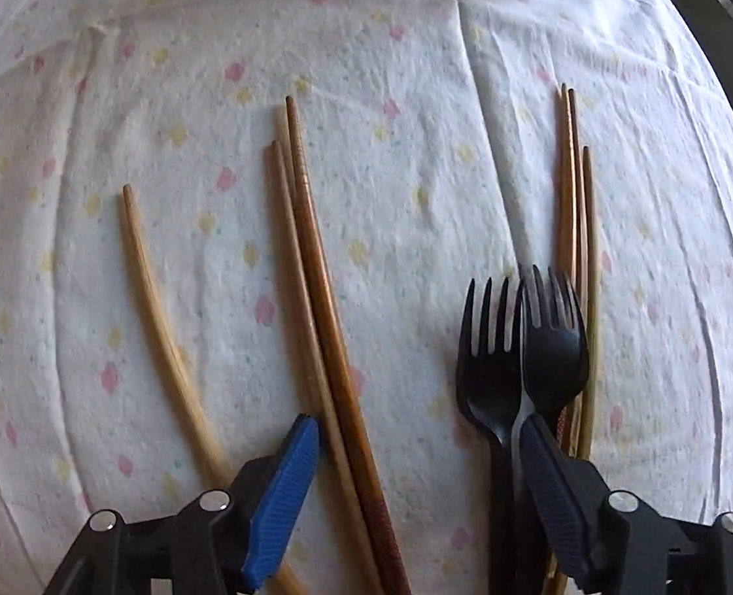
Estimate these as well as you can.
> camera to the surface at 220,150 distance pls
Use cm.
about 13.6cm
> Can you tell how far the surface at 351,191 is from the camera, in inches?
about 5.6in
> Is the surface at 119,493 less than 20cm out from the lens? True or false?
true
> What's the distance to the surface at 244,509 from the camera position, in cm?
about 7.6cm
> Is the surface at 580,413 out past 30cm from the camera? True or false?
false
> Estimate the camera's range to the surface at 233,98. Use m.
about 0.139m
